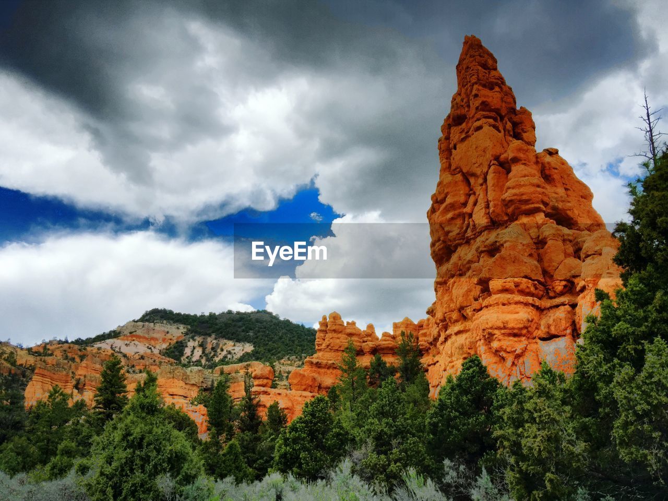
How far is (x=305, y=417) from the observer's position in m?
27.8

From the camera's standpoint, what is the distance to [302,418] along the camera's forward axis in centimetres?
2788

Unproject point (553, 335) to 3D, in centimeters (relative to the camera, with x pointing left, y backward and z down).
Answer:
(-1762, -3391, 681)

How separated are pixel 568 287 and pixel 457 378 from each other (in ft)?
61.0

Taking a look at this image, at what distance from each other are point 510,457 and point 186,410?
4652cm

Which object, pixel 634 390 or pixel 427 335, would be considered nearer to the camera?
pixel 634 390

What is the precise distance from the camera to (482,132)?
47156 mm

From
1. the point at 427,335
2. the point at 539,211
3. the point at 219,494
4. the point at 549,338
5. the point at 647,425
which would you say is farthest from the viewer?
the point at 427,335

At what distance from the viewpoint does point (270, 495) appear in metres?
15.6

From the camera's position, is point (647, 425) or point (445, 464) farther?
point (445, 464)

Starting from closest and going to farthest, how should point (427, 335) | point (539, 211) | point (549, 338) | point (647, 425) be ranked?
point (647, 425) < point (549, 338) < point (539, 211) < point (427, 335)

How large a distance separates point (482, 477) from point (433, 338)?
113 feet

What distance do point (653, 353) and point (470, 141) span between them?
38.6 meters

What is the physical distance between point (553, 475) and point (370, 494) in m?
5.98

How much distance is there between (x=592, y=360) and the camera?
52.0 feet

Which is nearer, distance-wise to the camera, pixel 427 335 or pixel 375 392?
pixel 375 392

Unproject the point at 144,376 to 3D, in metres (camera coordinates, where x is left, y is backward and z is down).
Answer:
(29.87, -66.50, 19.76)

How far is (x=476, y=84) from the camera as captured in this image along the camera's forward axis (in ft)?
165

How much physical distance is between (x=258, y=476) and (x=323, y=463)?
12.1 m

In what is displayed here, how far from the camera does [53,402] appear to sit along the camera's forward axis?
50.2m

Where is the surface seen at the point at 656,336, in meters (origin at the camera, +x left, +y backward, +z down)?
(-10.66, -13.95, 2.85)

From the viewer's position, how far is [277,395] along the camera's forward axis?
179 ft

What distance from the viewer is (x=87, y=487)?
15.2m
